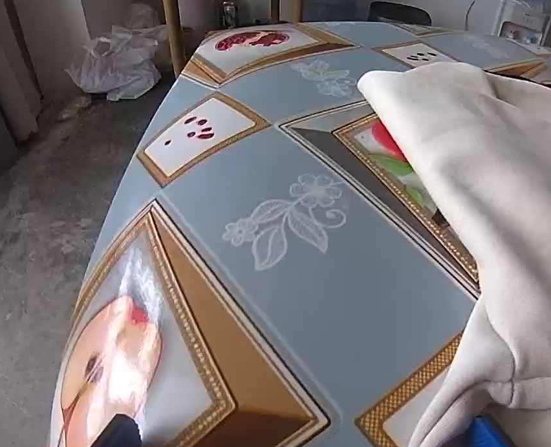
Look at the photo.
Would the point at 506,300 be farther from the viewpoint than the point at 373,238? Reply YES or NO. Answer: NO
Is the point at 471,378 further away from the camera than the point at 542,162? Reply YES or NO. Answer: NO
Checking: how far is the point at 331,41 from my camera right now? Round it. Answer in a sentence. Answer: From where the picture was taken, the point at 331,41 is about 31 cm away.
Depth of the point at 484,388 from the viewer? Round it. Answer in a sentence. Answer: The distance from the camera to the point at 484,388 is 9 cm.
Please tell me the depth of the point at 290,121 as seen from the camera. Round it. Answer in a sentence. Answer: Relative to the camera, the point at 290,121 sits at a depth of 22 cm.
